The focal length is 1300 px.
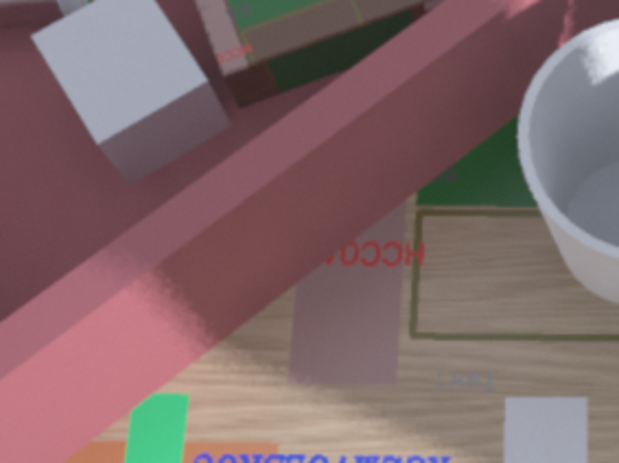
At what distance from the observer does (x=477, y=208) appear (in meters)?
0.43

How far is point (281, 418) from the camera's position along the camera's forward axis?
0.42m

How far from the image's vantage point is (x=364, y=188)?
40.9 centimetres

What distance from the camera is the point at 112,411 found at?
1.377 feet
